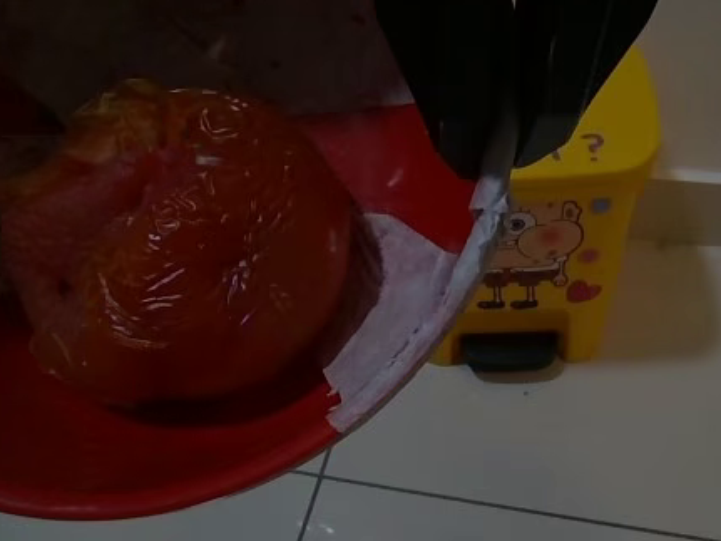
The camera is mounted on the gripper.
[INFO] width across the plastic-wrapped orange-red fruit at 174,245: 0.070m
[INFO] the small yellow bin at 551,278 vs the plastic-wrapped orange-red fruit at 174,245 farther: The small yellow bin
